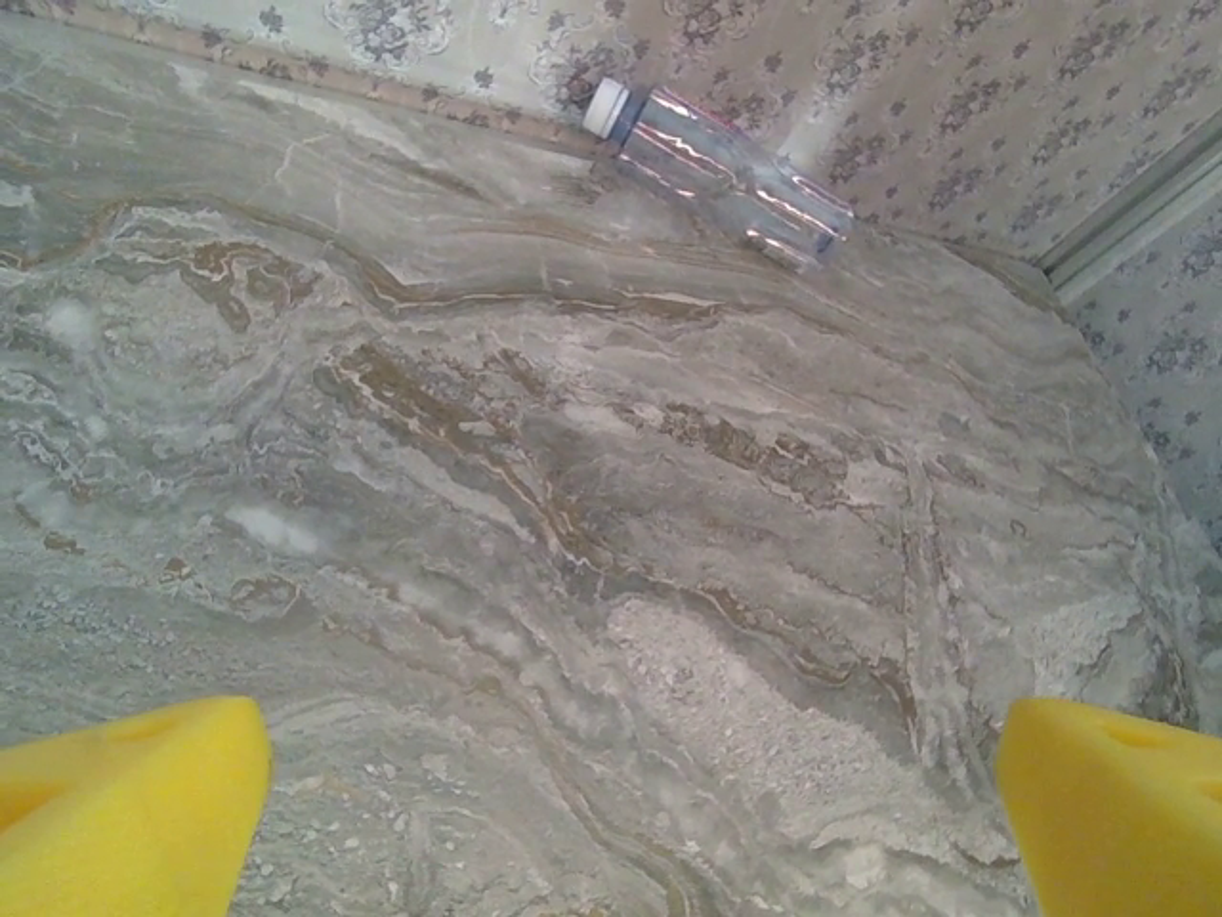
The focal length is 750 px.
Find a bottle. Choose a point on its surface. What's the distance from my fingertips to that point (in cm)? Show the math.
Where the fingertips would meet: pixel (630, 741), depth ≈ 9.3 cm
Bottle: pixel (697, 161), depth ≈ 47.5 cm
Ahead = object depth - fingertip depth = 47.5 - 9.3 = 38.2 cm
Right of the fingertips ≈ 4.8 cm
Down from the fingertips ≈ -22.5 cm
Straight-line distance = sqrt(ahead^2 + right^2 + down^2) = sqrt(38.2^2 + 4.8^2 + (-22.5)^2) = 44.6 cm
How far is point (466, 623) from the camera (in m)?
0.288
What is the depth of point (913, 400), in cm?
50.0
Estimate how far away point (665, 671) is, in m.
0.316
